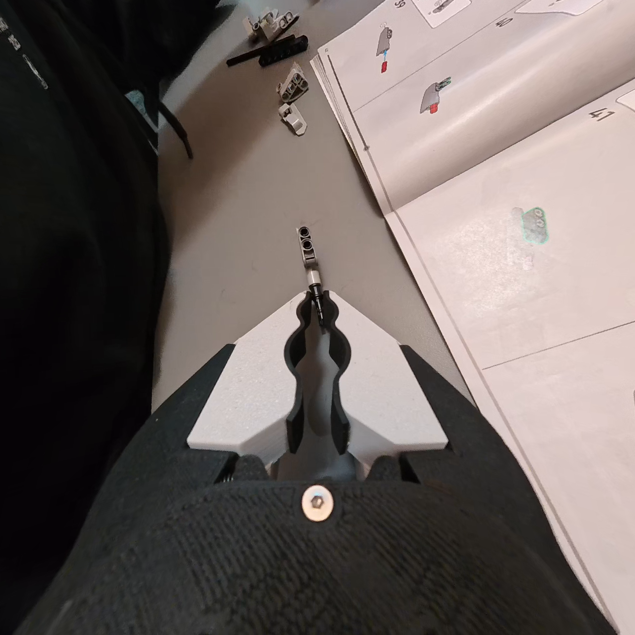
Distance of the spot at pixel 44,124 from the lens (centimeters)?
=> Approximately 16.2 centimeters.
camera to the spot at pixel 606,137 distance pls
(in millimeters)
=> Close to 116 millimeters.
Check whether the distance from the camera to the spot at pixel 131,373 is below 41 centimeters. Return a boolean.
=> true
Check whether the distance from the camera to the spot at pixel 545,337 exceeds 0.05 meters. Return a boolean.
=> true
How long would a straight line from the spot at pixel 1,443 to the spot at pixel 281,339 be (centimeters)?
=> Around 17.2 centimeters.
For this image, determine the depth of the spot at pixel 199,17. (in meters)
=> Close to 0.339 meters.
